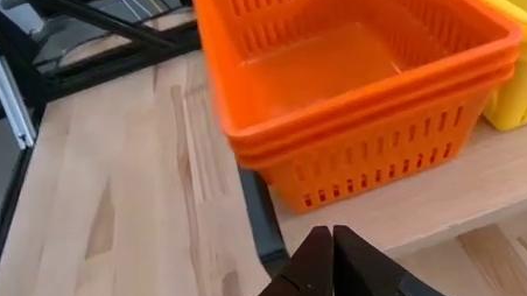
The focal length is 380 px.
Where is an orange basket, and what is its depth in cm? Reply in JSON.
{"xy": [345, 46], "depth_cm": 26.1}
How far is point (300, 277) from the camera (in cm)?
7.3
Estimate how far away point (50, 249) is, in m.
0.416
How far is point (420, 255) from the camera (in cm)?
32.3
